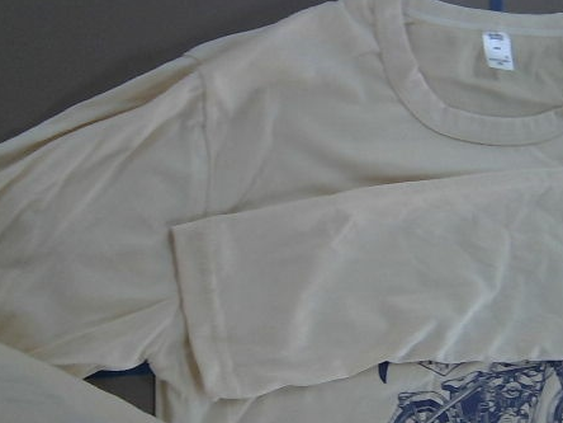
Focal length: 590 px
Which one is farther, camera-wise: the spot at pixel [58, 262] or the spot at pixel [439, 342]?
spot at pixel [439, 342]
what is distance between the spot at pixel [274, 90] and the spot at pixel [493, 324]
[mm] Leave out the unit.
198
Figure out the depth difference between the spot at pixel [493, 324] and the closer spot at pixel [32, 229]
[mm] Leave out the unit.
73
